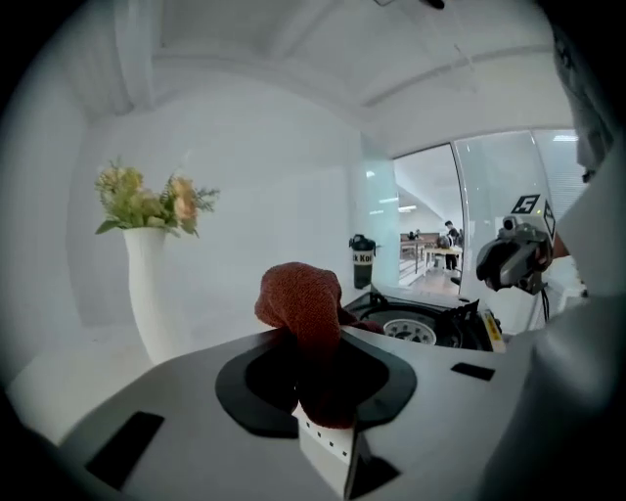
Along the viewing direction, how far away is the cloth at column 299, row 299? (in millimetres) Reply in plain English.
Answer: Relative to the camera, the cloth at column 299, row 299 sits at a depth of 85 millimetres.
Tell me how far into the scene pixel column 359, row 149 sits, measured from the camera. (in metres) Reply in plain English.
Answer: Pixel column 359, row 149 lies at roughly 1.449 metres from the camera.
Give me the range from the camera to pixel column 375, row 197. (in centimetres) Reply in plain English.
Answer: In camera coordinates, pixel column 375, row 197 has a depth of 161.8 centimetres.
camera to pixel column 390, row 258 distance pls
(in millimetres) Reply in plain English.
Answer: From the viewpoint of this photo, pixel column 390, row 258 is 1863 millimetres away.
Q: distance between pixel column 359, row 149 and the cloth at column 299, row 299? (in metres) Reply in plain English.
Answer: Pixel column 359, row 149 and the cloth at column 299, row 299 sit about 1.896 metres from each other.
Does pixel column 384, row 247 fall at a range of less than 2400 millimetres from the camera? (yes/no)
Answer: yes
